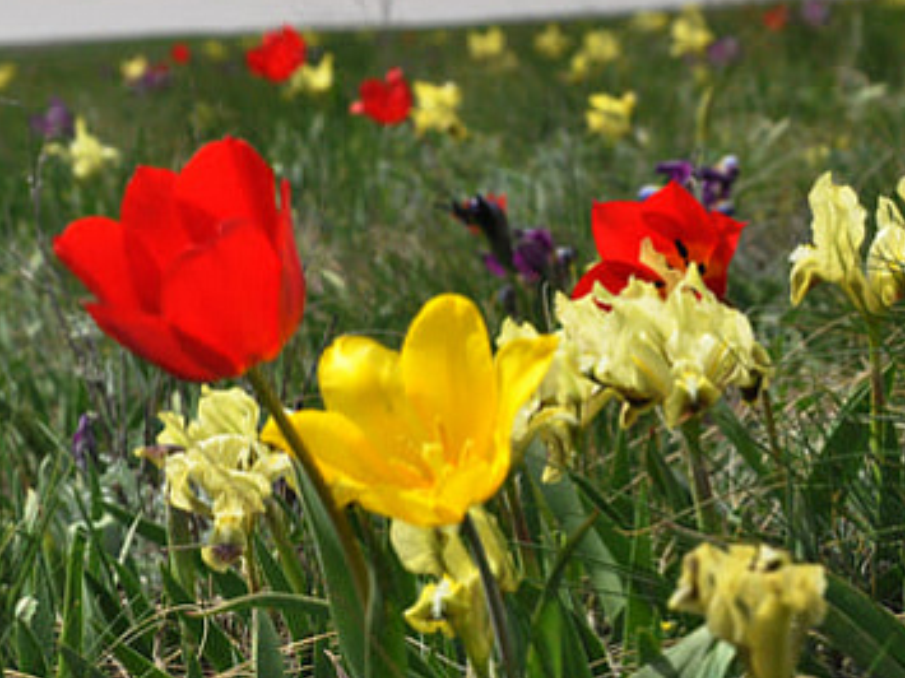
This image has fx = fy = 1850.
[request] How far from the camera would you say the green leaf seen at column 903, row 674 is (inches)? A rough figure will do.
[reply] 21 inches.
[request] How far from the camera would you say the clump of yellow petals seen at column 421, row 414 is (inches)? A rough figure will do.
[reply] 18 inches.
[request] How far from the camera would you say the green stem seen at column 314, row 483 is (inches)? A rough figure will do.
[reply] 17 inches.
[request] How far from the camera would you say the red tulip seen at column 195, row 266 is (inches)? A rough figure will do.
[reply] 16 inches.
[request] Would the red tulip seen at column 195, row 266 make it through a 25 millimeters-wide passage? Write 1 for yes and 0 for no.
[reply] 0
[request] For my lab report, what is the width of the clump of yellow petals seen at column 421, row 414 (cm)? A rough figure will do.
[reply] 6 centimeters.
